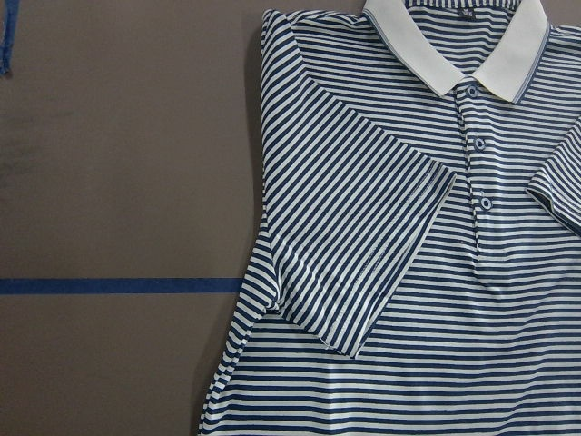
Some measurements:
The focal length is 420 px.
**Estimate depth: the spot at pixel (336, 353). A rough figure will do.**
Its depth is about 29 cm.

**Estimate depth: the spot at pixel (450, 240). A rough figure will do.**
Its depth is about 33 cm.

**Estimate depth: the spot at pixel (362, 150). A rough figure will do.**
Its depth is about 33 cm.

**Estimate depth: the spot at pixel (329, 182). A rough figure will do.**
Its depth is about 32 cm.

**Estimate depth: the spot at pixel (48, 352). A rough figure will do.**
Its depth is about 26 cm.

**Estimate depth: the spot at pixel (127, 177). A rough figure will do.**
Its depth is about 29 cm.

